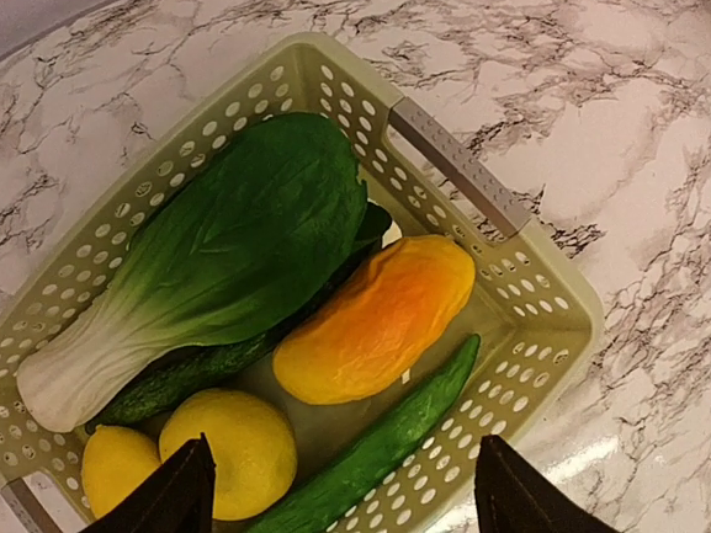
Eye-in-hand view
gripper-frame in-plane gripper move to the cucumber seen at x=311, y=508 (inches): 0.6 left, then 5.0 down
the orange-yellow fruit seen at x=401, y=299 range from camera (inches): 7.6
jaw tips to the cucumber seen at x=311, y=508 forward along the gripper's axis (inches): 2.2
